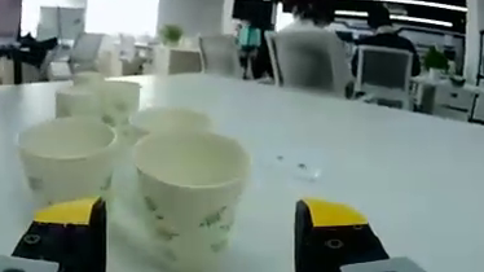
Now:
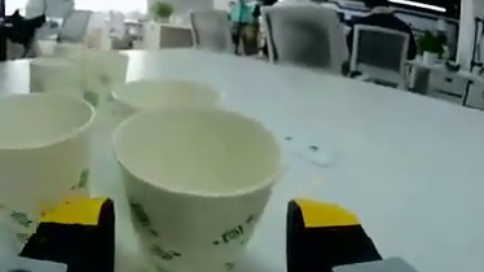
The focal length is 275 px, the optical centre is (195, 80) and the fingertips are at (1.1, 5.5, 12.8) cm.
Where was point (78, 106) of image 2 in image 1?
[101, 130]
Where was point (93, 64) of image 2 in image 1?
[110, 93]
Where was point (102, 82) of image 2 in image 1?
[119, 109]
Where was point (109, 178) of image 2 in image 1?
[129, 187]
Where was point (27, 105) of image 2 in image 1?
[64, 130]
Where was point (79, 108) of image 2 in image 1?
[103, 131]
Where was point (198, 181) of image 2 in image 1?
[200, 181]
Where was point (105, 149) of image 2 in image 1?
[125, 166]
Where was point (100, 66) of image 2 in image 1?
[116, 95]
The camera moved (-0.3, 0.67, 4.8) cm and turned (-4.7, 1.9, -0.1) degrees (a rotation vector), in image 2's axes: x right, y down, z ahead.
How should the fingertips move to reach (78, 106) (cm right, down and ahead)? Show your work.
Match in image 1: (101, 130)
Lens distortion: too large to triangulate
Depth: about 14.6 cm
Right of the camera: about -6.7 cm
Down from the camera: about 1.5 cm
Offset = (right, down, depth) - fingertips = (-6.7, 1.5, 14.6) - (1.1, 5.5, 12.8) = (-7.8, -4.0, 1.8) cm
Would closing now pinch that exact spot? no
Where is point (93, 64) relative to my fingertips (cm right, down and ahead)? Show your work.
Match in image 1: (110, 93)
Lens distortion: too large to triangulate
Depth: about 27.7 cm
Right of the camera: about -10.8 cm
Down from the camera: about -1.7 cm
Offset = (right, down, depth) - fingertips = (-10.8, -1.7, 27.7) - (1.1, 5.5, 12.8) = (-11.9, -7.2, 14.9) cm
Would closing now pinch that exact spot? no
